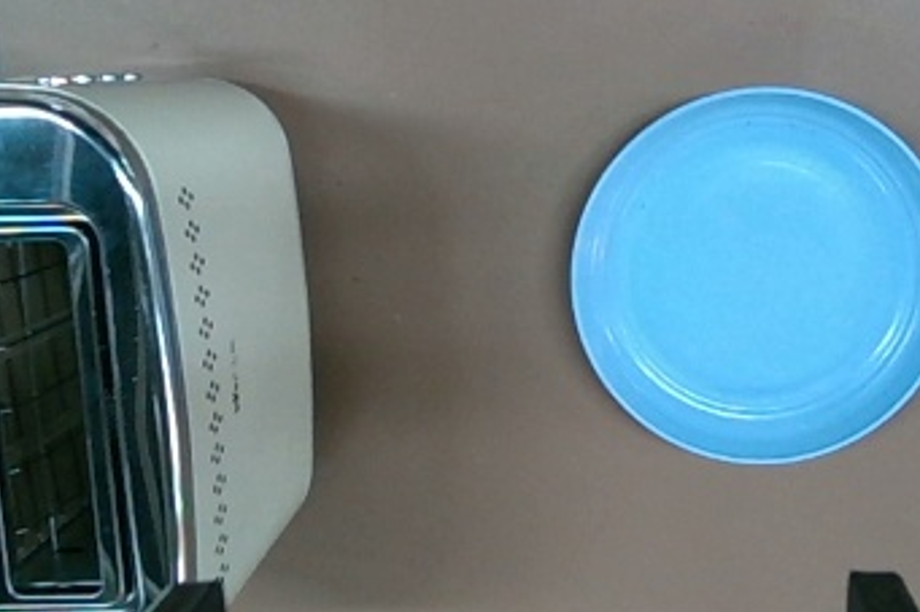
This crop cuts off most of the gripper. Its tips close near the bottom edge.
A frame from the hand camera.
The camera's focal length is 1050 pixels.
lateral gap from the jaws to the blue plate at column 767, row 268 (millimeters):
92 to the right
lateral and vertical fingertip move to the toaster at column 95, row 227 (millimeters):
175 to the left; 36 up
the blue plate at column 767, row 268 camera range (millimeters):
551
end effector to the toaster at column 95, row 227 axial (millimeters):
214
